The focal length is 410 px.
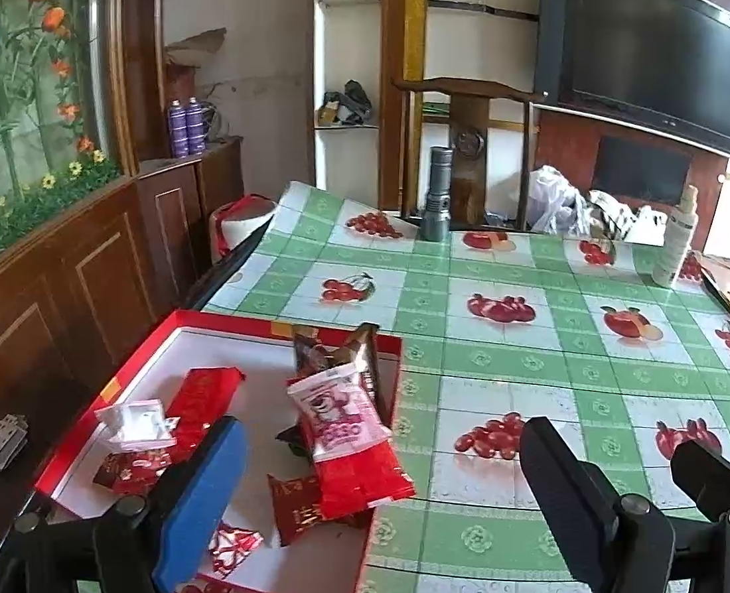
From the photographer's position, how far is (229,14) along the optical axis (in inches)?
54.36

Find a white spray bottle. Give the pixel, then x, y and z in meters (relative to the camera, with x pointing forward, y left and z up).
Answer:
(677,239), at (0.496, -0.481, 0.094)

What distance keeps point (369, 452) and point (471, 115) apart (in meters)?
1.08

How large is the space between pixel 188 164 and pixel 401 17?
943 mm

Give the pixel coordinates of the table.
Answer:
(521,365)

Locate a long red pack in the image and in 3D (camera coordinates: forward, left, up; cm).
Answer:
(202, 398), at (31.6, 13.7, -8.4)

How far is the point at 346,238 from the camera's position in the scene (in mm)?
653

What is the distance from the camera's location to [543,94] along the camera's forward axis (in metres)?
1.03

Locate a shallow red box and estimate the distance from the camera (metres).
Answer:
(235, 320), 0.423 metres

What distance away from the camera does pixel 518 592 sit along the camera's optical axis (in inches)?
7.95

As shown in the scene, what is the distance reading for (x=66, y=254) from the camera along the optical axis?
3.004 ft

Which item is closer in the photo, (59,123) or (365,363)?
(365,363)

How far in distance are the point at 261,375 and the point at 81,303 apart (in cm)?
95.7

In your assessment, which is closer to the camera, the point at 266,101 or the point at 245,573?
the point at 245,573

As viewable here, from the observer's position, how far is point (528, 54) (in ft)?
4.28

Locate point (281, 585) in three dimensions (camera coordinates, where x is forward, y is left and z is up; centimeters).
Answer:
(21.0, 5.6, -18.3)

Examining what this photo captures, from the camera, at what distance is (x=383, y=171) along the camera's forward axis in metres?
1.52

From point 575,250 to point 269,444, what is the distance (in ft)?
1.86

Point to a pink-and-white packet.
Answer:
(338,412)

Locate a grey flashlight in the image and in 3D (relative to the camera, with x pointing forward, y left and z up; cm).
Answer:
(435, 194), at (62.0, -10.9, 16.0)

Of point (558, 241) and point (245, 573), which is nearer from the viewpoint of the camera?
point (245, 573)

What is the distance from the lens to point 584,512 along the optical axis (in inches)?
2.66

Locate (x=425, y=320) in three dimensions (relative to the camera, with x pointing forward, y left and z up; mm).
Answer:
(467, -70, -28)
